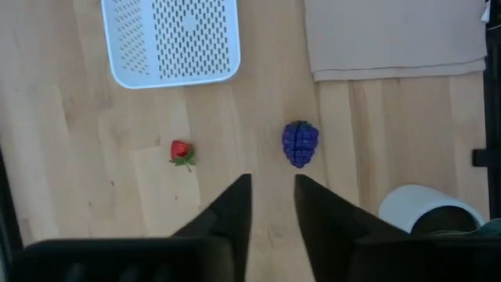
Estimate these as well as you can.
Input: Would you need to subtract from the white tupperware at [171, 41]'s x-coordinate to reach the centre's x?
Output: no
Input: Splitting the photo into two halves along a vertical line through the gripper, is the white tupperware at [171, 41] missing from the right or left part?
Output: right
